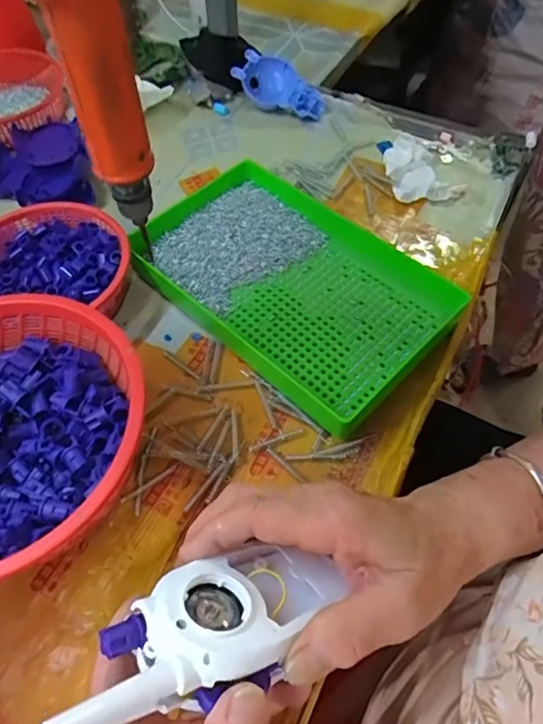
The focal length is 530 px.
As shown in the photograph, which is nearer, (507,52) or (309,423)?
(309,423)

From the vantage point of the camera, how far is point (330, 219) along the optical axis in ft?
1.489

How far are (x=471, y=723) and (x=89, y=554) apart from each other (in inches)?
9.15

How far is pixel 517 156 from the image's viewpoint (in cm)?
52.5

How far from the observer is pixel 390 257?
0.422 meters

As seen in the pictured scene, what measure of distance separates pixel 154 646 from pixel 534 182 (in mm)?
716

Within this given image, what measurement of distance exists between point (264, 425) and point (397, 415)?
0.098m

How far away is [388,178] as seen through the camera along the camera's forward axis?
51.2 centimetres

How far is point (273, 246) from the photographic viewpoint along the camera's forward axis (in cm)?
45.3

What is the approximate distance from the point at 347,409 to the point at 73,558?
0.673ft

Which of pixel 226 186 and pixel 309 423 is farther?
pixel 226 186

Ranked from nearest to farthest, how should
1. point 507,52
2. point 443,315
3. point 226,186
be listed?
point 443,315 < point 226,186 < point 507,52

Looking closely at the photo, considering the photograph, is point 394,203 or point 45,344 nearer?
point 45,344

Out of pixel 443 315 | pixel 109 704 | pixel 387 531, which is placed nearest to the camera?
pixel 109 704

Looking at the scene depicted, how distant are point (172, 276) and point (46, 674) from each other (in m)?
0.287

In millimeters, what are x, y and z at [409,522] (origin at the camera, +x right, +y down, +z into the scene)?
(69, 80, 264)

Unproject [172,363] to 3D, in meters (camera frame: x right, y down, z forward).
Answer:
(-0.077, 0.001, 0.409)

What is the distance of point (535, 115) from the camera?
139.8cm

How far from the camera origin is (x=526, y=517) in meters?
0.285

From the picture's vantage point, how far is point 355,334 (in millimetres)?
409

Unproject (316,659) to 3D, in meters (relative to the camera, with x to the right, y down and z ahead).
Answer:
(0.019, 0.128, 0.226)

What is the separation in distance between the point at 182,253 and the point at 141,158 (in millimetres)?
161

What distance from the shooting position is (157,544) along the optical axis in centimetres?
33.8
